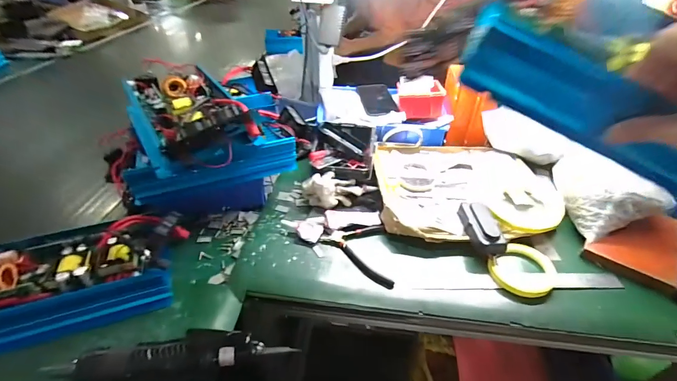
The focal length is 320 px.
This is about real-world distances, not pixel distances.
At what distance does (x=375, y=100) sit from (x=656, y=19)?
0.520 m

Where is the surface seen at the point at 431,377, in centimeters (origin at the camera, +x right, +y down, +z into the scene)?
(27.1, 54.2, 93.4)

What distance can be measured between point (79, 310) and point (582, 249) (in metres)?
0.740

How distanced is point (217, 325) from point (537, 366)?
0.965m

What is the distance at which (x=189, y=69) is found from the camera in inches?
25.07

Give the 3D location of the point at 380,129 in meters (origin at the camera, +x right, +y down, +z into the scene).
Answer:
(0.087, -0.128, 0.676)

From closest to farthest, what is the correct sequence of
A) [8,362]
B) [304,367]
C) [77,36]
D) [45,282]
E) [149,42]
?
1. [8,362]
2. [45,282]
3. [304,367]
4. [77,36]
5. [149,42]

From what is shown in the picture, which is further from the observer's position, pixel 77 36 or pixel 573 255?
pixel 77 36

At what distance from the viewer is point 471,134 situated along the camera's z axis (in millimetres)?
740

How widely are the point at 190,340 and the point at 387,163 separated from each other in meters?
0.461

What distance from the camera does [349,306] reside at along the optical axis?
0.473m

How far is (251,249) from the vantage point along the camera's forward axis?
1.742 ft

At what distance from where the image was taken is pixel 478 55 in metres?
0.275

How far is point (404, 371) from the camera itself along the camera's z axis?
101.8 centimetres

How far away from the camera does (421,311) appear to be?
461 mm

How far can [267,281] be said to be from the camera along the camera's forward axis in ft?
1.590

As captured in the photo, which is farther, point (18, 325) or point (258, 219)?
point (258, 219)

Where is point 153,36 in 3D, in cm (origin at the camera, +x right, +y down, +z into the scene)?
(-99.7, -82.8, 173.4)

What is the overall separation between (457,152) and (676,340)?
1.479 feet

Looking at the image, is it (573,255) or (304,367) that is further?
(304,367)

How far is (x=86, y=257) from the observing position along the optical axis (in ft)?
1.527

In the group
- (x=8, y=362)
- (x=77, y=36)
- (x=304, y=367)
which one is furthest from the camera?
(x=77, y=36)

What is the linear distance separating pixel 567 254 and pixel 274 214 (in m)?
0.509
